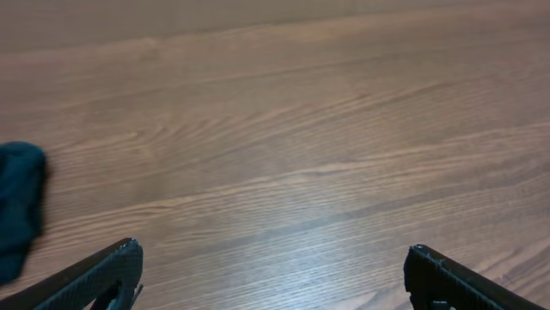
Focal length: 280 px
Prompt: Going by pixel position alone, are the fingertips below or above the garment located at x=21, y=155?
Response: The fingertips appear below the garment located at x=21, y=155 in the camera image.

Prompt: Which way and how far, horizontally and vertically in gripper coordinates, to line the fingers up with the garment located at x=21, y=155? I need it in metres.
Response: Shift 0.294 metres left and 0.068 metres down.

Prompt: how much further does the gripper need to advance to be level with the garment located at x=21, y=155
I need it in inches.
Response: Still 8.5 inches.

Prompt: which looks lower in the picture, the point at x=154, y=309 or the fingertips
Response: In the picture, the point at x=154, y=309 appears lower than the fingertips.

